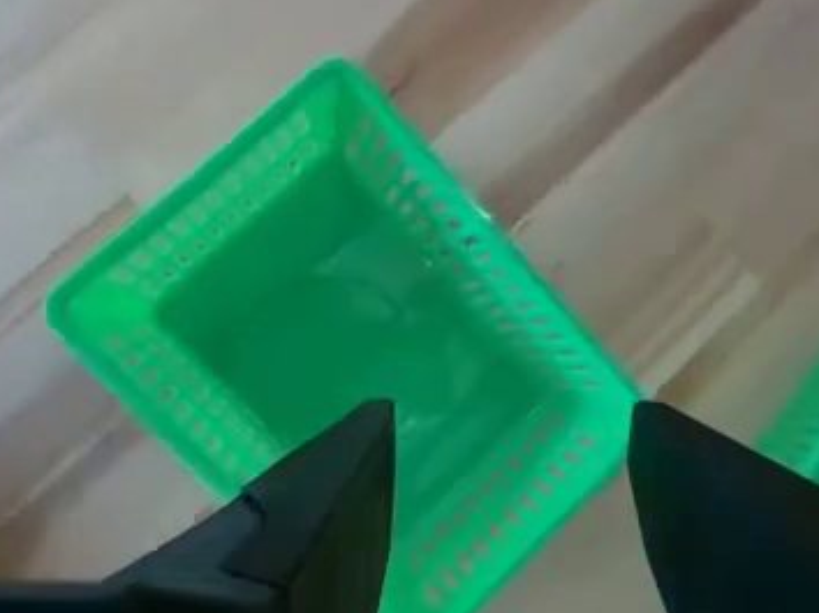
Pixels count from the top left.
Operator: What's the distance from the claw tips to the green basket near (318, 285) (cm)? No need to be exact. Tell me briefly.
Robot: I estimate 18 centimeters.
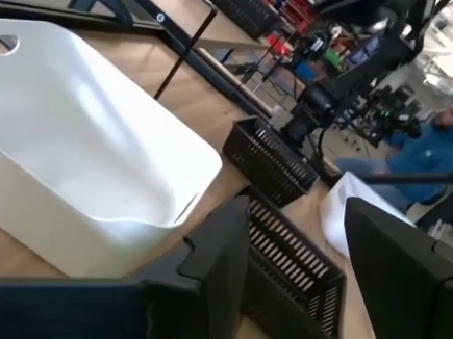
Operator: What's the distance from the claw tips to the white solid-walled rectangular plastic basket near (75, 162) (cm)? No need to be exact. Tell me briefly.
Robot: I estimate 27 centimeters.
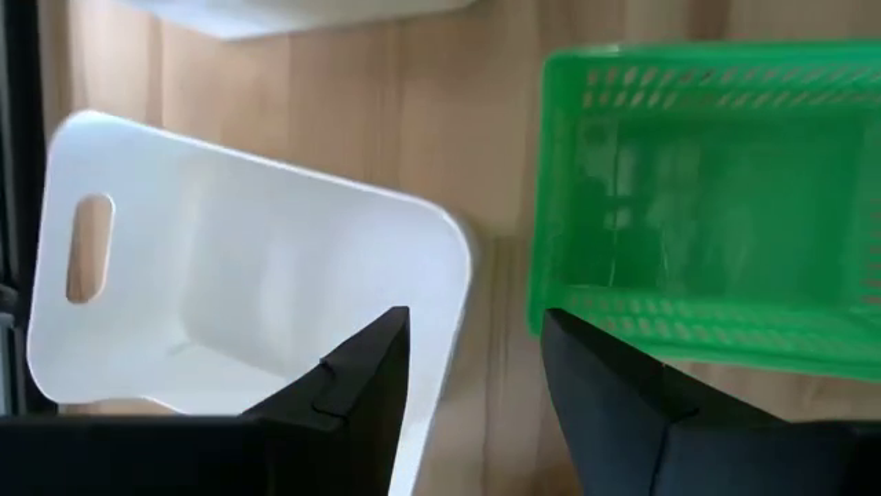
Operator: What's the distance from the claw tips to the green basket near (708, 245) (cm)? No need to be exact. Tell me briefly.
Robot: I estimate 16 centimeters.
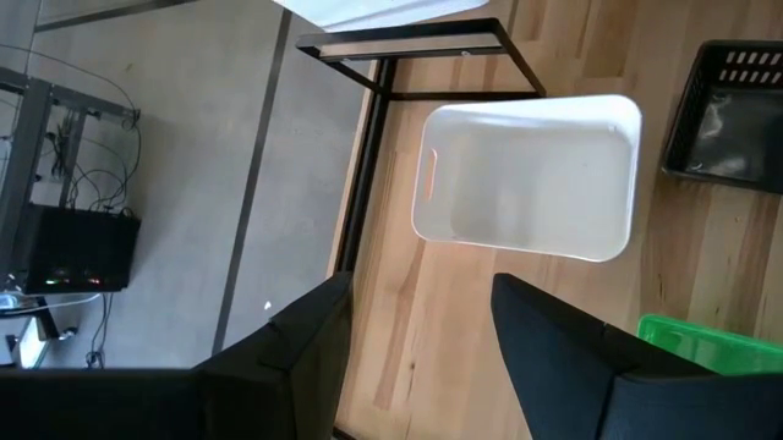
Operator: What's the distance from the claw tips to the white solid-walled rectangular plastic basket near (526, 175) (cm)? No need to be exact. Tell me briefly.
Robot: I estimate 36 centimeters.
